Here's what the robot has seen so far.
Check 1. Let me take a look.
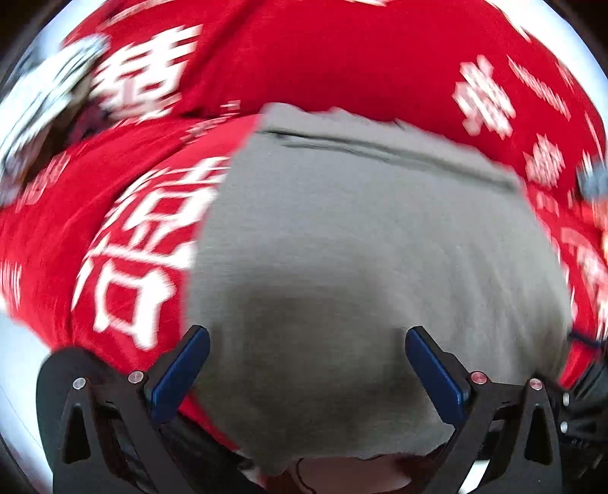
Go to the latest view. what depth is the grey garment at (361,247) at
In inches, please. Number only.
6.0
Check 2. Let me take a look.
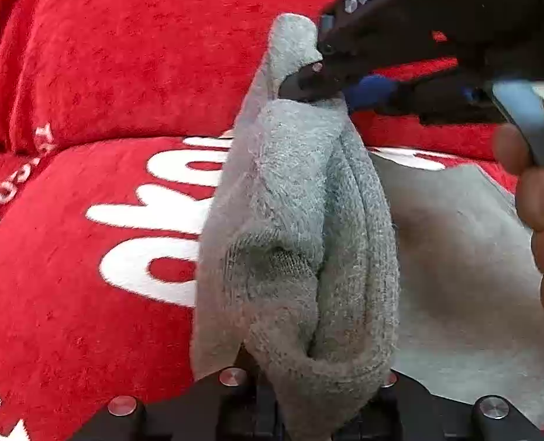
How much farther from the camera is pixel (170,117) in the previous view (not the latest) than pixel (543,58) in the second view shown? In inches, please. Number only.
13.2
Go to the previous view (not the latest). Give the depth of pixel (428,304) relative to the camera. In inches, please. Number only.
5.1
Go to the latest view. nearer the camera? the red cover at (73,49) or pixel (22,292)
pixel (22,292)
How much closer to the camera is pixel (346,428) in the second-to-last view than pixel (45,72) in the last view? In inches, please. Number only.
8.9
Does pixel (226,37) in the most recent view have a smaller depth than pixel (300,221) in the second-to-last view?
No.
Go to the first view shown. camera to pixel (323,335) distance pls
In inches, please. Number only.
4.6
